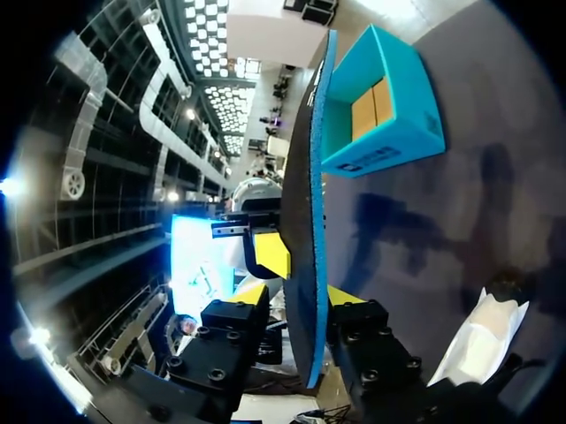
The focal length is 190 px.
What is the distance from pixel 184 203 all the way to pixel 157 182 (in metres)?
1.71

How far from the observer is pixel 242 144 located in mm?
6944

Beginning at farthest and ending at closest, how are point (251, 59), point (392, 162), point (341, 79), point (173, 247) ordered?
point (251, 59)
point (173, 247)
point (341, 79)
point (392, 162)

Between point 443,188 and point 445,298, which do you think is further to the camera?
point 443,188

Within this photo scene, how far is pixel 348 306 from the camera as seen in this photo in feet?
0.28

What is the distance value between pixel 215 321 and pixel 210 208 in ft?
25.72

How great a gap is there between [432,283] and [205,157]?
8.46 metres

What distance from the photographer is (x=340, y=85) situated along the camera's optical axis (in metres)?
0.47

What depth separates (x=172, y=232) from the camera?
141.7 centimetres

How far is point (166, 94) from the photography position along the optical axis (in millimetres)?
4093

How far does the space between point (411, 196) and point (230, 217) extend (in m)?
0.35

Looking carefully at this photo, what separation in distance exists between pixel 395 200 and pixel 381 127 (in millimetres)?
204

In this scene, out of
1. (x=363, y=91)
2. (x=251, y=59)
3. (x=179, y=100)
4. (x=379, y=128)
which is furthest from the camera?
(x=179, y=100)

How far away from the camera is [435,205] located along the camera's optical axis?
0.27 m

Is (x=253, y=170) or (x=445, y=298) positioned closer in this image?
(x=445, y=298)

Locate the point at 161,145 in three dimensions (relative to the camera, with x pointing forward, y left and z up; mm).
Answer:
(4603, 4394, 2362)

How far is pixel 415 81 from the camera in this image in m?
0.23

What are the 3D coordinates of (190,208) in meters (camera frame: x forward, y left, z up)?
(6.574, 4.173, 0.369)

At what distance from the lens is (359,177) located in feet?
1.80

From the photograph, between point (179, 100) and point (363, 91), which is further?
point (179, 100)

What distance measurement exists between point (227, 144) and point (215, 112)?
1614 millimetres

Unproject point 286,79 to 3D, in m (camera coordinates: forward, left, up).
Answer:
(5.598, 0.356, 5.207)

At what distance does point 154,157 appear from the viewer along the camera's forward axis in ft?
14.50
